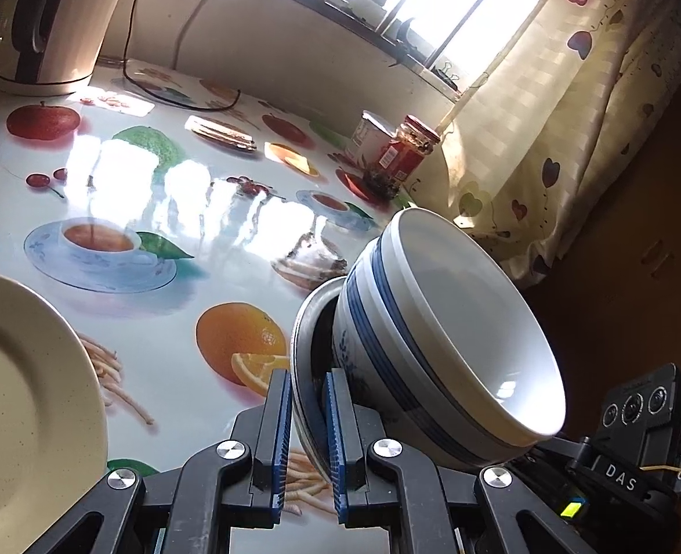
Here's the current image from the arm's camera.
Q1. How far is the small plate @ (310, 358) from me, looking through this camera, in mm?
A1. 121

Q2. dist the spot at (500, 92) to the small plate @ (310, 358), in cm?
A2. 72.0

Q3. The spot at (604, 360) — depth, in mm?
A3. 834

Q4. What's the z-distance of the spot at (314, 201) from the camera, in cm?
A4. 41.4

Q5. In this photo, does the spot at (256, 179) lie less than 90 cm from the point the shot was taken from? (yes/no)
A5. Yes.

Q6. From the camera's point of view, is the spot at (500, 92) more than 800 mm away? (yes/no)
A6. No.

